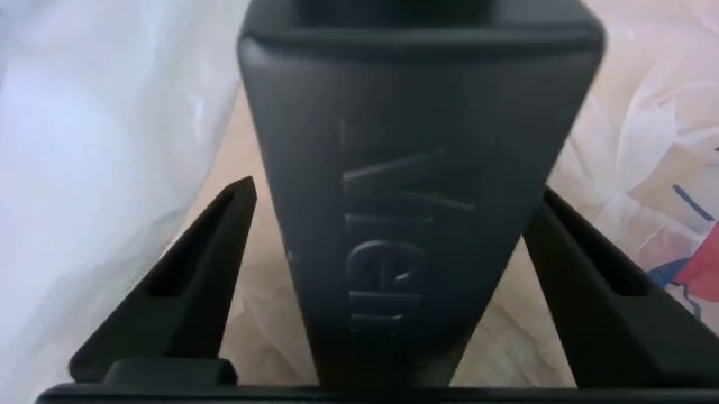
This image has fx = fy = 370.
The point at <652, 173> is more remote from the camera than the point at <511, 363> by 5.5 cm.
The point at <622, 39> is more remote from the camera than the point at <564, 254> by 7.2 cm.
The point at <262, 229> is more remote from the camera than the point at <163, 312> by 7.3 cm.
Relative to the camera, the point at <586, 205> sits at a depth of 14.9 cm.
The 3D distance between the point at <564, 254> and the point at <511, 363> comes to 3.8 cm.
The point at <652, 173> lies at a distance from the point at <262, 229> of about 17.1 cm.
The estimated distance from the point at <163, 312> to the point at <586, 205> is 15.4 cm.
